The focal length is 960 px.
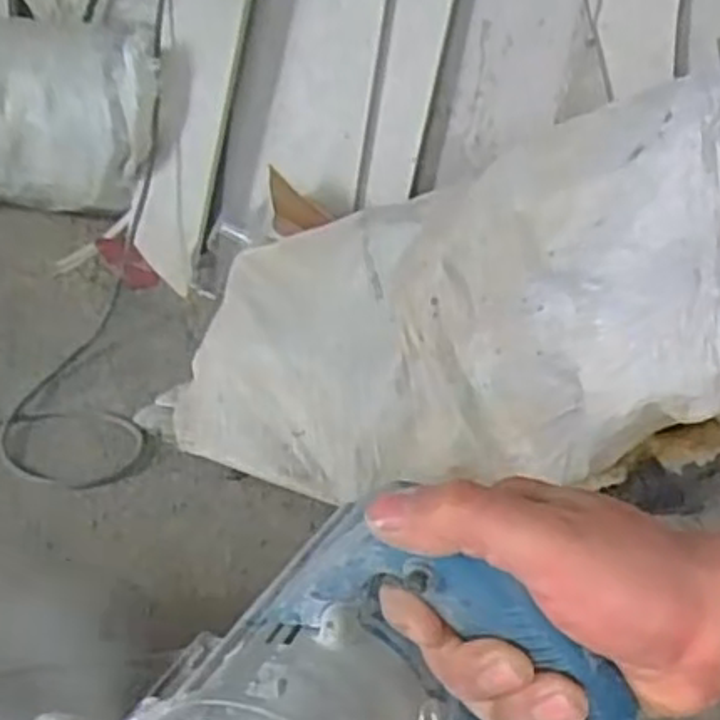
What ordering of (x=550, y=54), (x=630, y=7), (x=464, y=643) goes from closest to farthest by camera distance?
1. (x=464, y=643)
2. (x=630, y=7)
3. (x=550, y=54)

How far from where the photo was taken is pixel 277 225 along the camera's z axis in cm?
125.9

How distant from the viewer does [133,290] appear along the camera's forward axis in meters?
1.287

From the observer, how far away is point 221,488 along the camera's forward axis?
1.015m

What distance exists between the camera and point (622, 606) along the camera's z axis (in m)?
0.318

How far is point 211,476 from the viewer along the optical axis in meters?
1.027

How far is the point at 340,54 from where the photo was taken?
1.182 m

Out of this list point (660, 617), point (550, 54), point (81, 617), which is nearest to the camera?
point (660, 617)

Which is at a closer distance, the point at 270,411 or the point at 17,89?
the point at 270,411

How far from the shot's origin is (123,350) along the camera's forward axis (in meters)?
1.186

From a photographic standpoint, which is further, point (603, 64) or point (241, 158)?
point (241, 158)

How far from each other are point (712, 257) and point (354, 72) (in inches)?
22.37

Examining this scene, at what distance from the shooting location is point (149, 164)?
1301 mm

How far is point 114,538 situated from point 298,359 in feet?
0.874

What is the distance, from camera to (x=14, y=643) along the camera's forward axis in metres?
0.842

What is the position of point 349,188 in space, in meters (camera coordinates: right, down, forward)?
(-0.012, -0.215, 1.248)

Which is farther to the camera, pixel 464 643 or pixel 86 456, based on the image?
pixel 86 456

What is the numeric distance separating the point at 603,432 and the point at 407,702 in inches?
21.18

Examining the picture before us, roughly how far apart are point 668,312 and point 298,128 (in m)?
0.573

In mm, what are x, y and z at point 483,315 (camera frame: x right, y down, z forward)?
(118, -41, 923)

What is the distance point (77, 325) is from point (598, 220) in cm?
68.5

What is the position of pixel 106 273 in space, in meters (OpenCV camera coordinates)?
(-0.334, -0.111, 1.307)

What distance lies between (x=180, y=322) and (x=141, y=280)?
9.3cm
